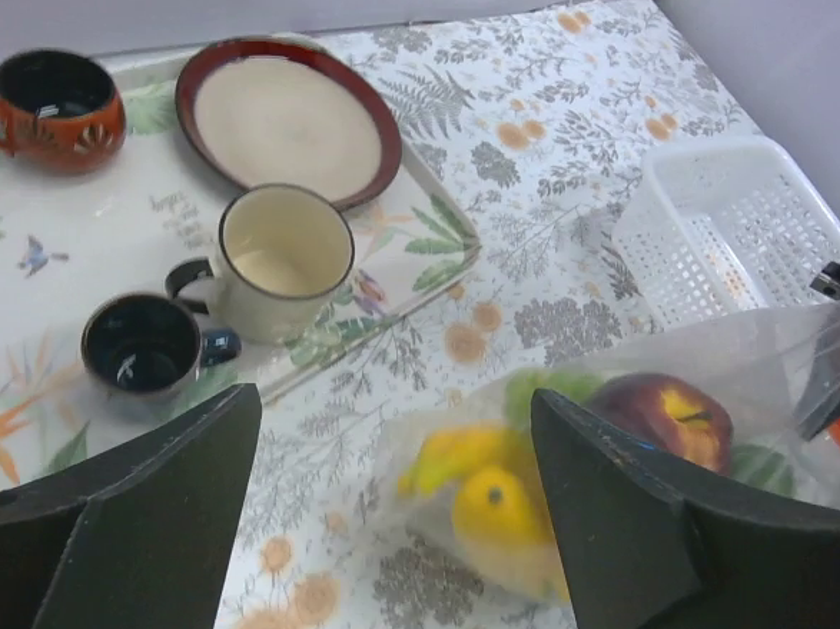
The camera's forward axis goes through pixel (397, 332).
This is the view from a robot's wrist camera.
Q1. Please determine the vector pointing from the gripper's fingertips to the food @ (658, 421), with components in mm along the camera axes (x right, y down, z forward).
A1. (124, 24, 113)

